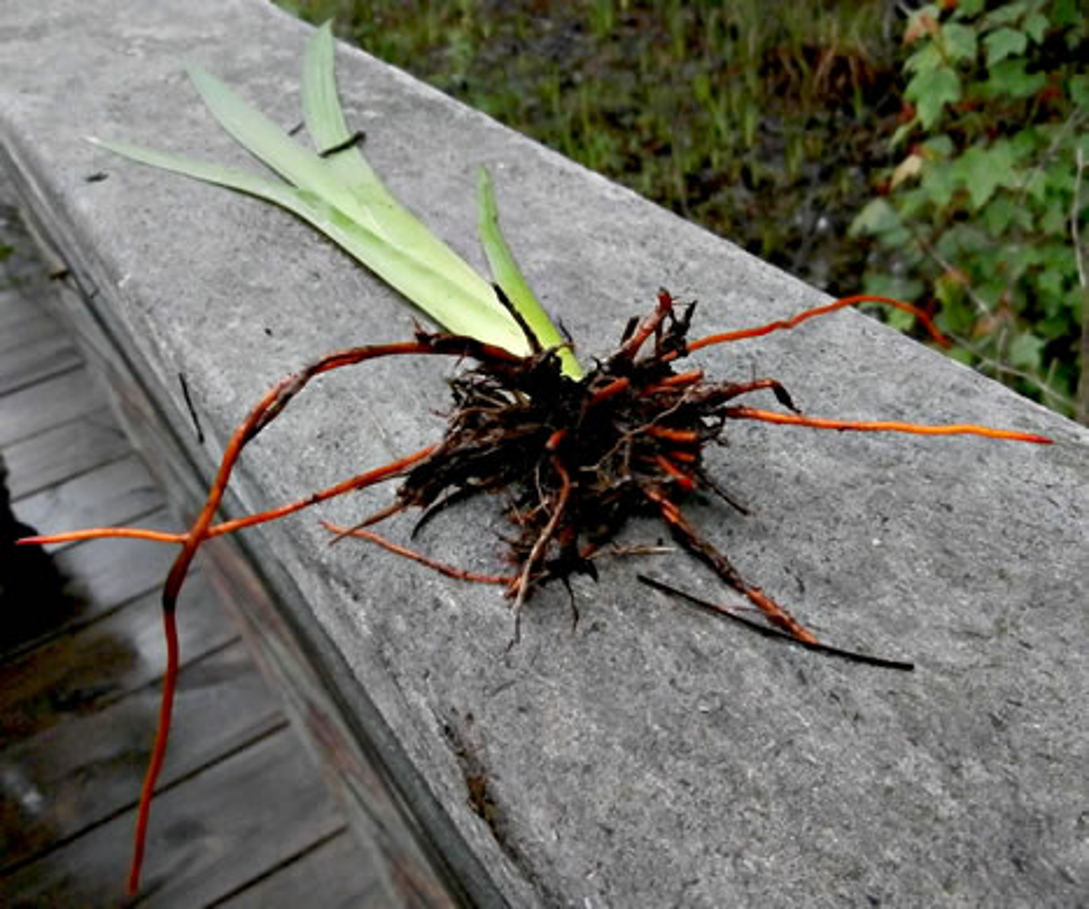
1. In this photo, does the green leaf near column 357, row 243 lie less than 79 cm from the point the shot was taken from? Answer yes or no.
Yes
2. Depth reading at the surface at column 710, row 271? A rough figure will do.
49 cm
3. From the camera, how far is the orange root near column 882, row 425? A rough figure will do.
40 cm
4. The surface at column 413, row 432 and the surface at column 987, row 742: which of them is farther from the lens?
The surface at column 413, row 432
